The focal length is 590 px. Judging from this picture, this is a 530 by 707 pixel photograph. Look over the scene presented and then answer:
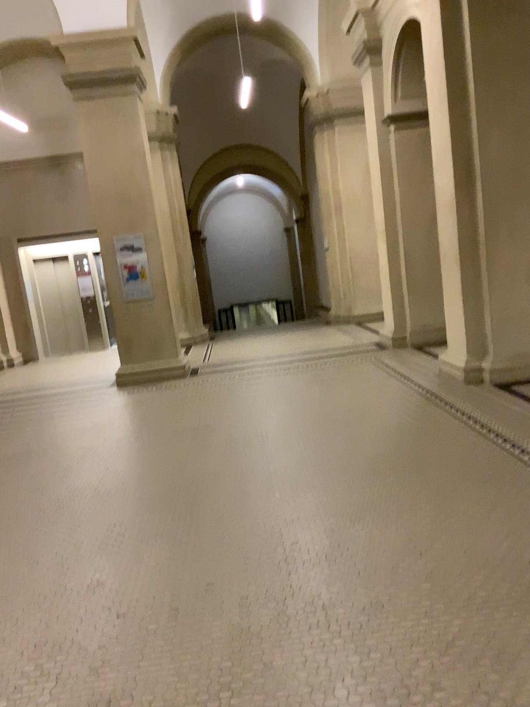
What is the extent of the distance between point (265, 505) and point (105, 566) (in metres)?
0.97

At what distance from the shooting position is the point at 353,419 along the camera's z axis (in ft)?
15.8

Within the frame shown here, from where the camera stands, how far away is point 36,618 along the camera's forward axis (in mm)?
2615

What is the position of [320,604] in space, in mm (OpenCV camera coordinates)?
(235, 1079, 2439)

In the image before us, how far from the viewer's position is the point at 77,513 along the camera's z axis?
12.2 feet

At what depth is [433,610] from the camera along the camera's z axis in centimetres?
231

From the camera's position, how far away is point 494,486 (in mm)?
3311

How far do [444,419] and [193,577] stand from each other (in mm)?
2511

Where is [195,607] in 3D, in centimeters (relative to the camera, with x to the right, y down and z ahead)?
(-29, 113, 253)

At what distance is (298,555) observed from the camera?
2859 millimetres

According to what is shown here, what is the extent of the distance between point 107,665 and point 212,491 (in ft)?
5.24

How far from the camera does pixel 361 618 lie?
2314 mm

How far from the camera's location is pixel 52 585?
2.88m

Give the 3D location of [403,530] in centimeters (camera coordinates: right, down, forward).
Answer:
(70, 93, 295)

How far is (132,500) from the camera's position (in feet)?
12.5

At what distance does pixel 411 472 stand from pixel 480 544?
3.03 feet
